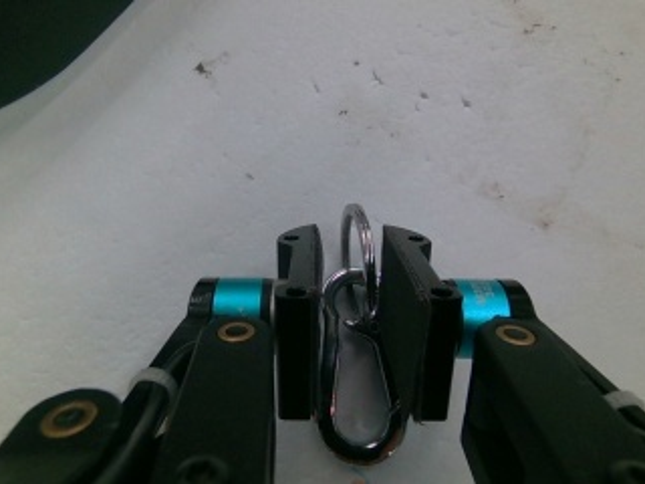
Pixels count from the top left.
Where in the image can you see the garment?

The camera can't see the garment from here.

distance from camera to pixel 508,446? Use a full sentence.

The depth of pixel 508,446 is 2.7 in.

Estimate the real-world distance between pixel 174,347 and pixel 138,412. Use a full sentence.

The straight-line distance between pixel 174,347 and pixel 138,412 is 0.6 in.

